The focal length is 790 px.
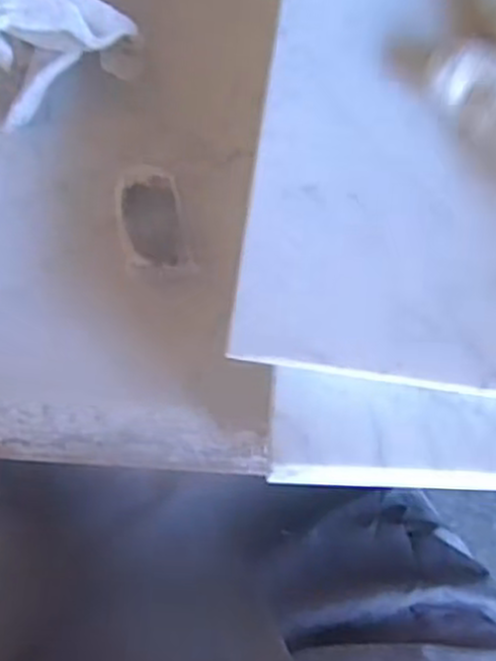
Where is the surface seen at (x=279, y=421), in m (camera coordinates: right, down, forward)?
(0.014, 0.040, 0.347)

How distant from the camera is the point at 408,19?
0.343 meters

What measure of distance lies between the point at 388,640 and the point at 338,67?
1.020ft

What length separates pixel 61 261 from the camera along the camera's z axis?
1.359 ft

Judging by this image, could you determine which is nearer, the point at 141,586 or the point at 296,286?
the point at 296,286

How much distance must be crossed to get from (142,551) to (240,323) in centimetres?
21.7

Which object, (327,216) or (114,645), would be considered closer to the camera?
(327,216)

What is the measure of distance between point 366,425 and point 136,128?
0.669 feet

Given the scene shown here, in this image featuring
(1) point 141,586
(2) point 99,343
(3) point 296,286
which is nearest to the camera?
(3) point 296,286

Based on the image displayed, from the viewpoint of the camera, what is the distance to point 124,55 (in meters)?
0.433

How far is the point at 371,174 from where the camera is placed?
0.340 metres

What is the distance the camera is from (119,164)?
426 mm

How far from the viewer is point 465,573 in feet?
1.676

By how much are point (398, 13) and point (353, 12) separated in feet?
0.064

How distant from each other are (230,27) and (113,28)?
7.0cm

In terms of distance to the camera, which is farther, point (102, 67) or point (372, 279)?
point (102, 67)

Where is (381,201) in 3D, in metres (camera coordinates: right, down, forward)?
(0.058, -0.056, 0.340)

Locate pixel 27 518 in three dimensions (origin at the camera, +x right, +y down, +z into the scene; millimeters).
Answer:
(-144, 123, 520)

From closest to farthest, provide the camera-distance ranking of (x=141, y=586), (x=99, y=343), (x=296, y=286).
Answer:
1. (x=296, y=286)
2. (x=99, y=343)
3. (x=141, y=586)

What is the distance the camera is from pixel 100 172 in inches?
16.74

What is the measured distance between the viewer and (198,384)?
420mm

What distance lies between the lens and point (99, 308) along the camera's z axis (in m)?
0.412

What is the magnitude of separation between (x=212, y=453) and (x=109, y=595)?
0.120 m
